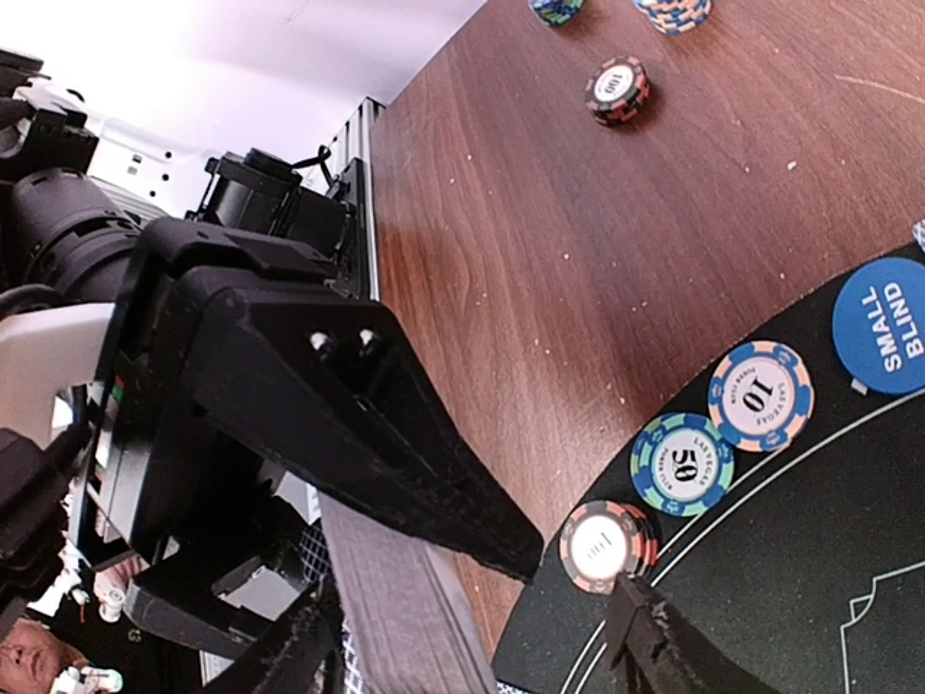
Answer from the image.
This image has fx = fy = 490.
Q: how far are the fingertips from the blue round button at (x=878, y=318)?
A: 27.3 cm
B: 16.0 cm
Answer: B
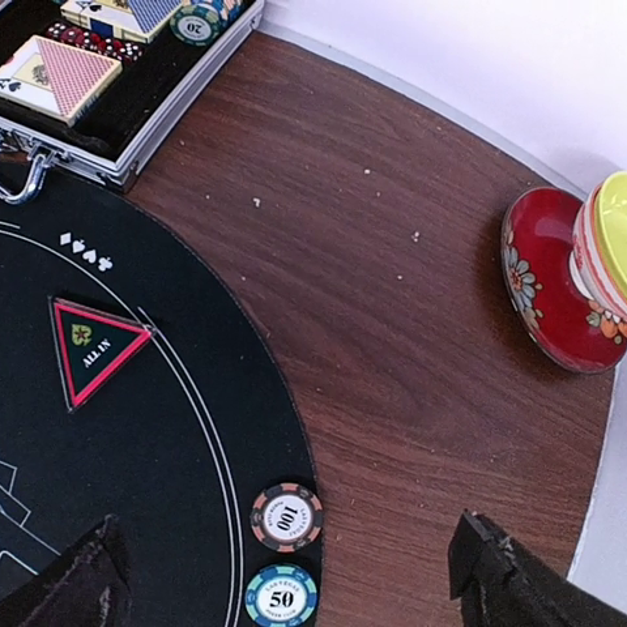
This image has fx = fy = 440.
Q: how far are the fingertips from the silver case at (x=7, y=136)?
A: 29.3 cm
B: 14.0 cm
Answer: A
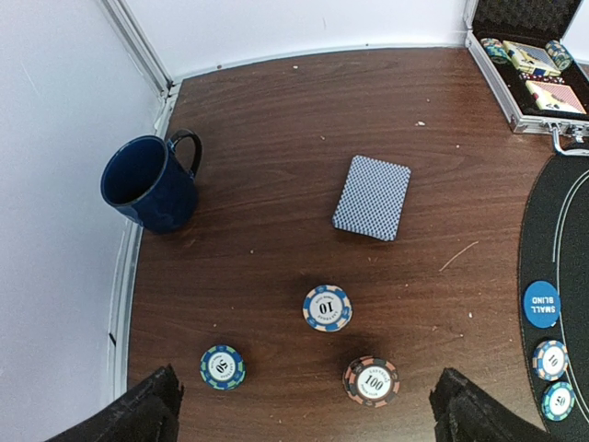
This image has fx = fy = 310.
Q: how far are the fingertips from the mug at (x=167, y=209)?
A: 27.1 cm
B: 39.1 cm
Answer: A
